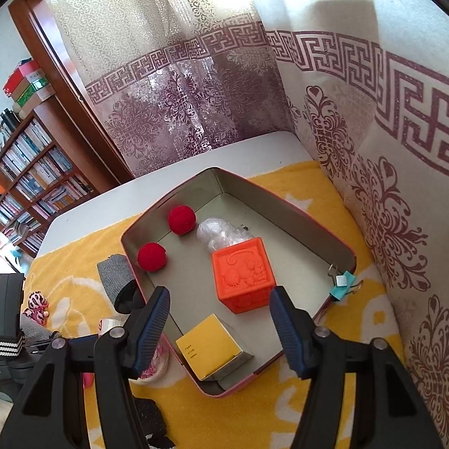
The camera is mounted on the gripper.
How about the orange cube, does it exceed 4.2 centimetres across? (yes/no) Yes
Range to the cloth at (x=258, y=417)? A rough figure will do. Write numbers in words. Fifteen centimetres
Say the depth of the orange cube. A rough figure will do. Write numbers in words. Nineteen centimetres
